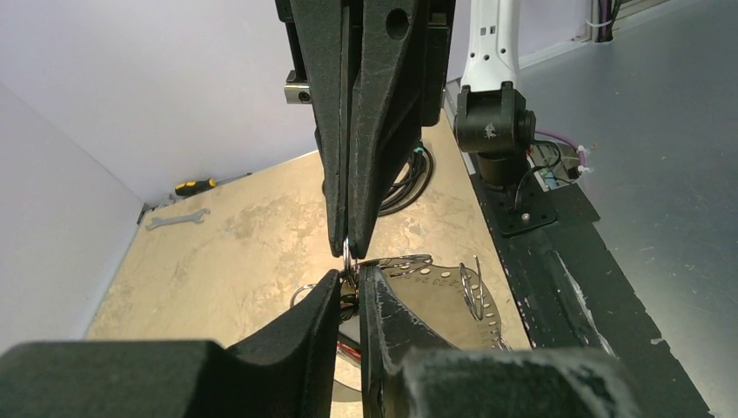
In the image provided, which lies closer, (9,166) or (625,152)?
(625,152)

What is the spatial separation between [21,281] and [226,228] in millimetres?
330

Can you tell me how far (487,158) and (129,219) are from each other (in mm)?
804

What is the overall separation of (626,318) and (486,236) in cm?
17.6

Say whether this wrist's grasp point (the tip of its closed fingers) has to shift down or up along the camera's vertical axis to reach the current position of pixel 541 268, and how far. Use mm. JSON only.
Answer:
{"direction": "down", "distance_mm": 40}

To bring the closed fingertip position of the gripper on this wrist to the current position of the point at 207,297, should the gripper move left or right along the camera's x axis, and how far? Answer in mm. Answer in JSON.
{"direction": "left", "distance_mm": 262}

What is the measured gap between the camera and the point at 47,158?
2.330 ft

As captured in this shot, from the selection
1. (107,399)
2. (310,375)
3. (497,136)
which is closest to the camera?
(107,399)

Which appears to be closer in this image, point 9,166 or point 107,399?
point 107,399

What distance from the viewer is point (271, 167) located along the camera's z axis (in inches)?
31.00

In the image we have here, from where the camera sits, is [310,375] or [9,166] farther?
[9,166]

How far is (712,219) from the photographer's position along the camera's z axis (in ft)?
1.278

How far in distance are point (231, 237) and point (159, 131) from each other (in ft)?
0.968

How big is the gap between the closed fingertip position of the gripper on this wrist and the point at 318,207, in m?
0.506

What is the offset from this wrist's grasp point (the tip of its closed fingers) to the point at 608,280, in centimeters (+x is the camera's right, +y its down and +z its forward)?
(25.3, 4.7, 24.0)

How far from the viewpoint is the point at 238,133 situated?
78.3 cm

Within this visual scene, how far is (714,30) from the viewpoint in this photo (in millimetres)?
566

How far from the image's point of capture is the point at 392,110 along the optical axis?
14.5 centimetres

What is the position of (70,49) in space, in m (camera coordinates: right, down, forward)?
(-0.528, -0.282, 0.641)

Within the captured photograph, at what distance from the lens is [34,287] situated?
628mm

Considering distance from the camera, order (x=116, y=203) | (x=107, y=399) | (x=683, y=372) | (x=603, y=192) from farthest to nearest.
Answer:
(x=116, y=203) → (x=603, y=192) → (x=683, y=372) → (x=107, y=399)

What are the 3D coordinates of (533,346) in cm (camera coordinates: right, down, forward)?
(16.2, 13.6, 37.9)

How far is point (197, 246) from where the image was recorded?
701 millimetres

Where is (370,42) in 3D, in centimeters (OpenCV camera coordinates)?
(-0.2, -5.7, 12.4)

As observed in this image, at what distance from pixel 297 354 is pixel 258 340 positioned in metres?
0.015

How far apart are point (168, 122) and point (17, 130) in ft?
0.812

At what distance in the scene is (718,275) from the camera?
355 millimetres
